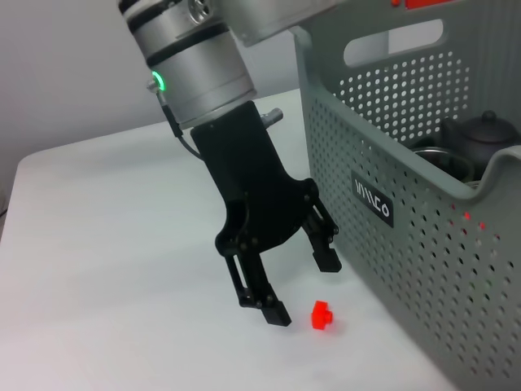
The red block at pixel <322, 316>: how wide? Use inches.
roughly 0.6 in

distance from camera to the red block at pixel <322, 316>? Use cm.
I'd estimate 38.2 cm.

